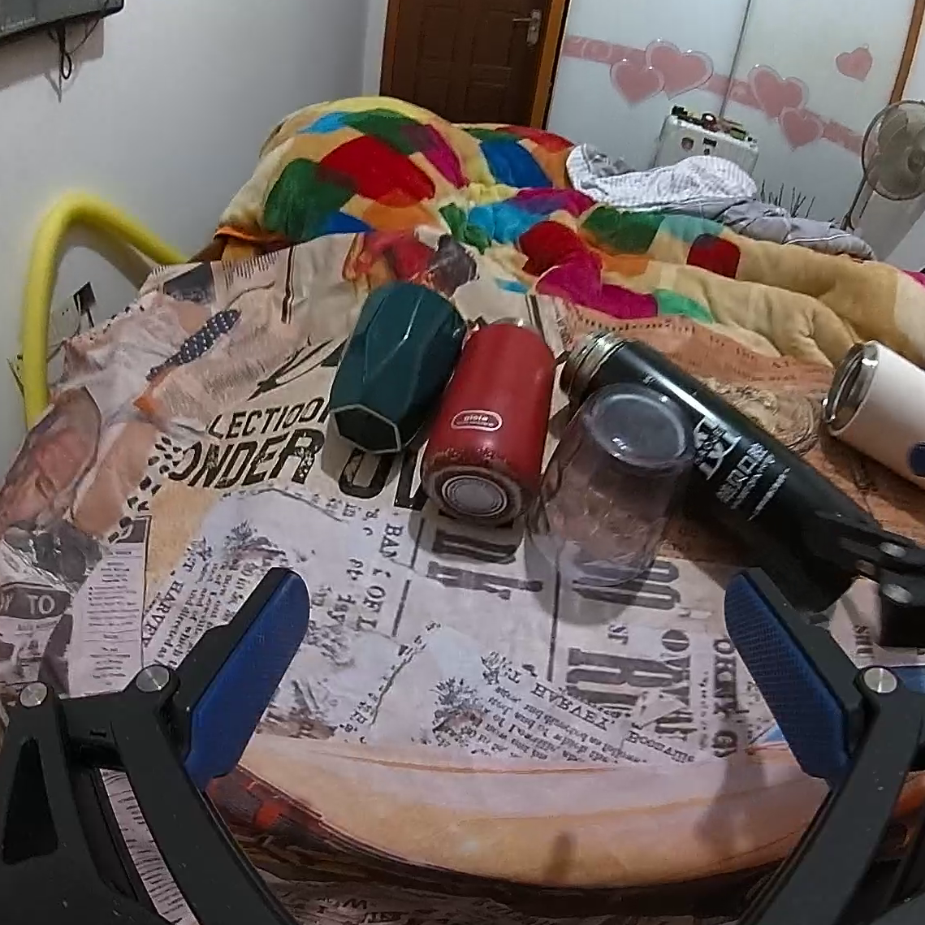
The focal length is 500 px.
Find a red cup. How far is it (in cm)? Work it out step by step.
Position in the image: (481, 467)
Endpoints: (440, 410), (545, 436)
Apparent size = sqrt((545 - 440)^2 + (436 - 410)^2) = 108 px
Real size: about 5.3 cm
Depth = focal length * real size / apparent size = 500 * 5.3 / 108 = 24.5 cm
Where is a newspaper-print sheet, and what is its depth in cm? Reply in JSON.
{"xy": [481, 741], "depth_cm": 18.2}
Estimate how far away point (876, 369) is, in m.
0.28
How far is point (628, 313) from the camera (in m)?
0.59
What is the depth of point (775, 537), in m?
0.22
